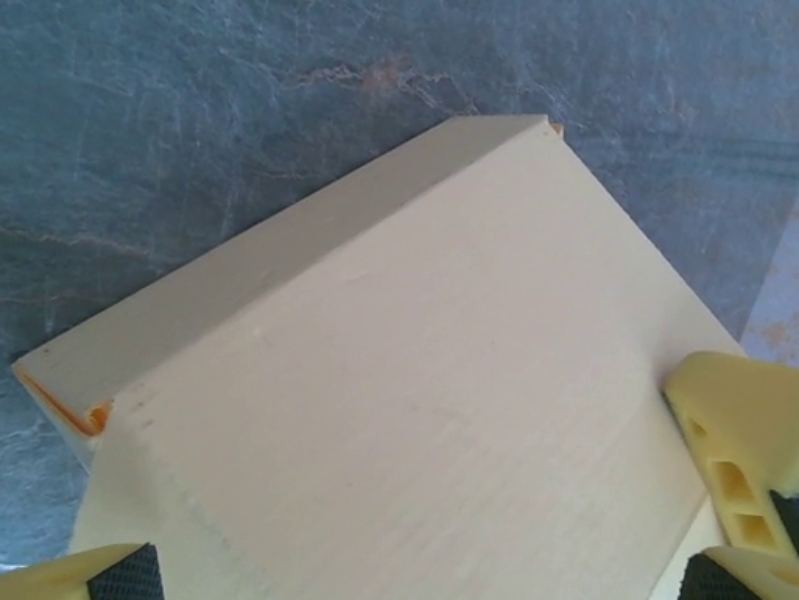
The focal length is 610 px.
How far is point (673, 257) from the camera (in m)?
0.408
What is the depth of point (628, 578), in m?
0.138
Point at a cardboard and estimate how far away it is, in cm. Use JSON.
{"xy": [390, 443], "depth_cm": 12.2}
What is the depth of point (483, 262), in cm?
14.8
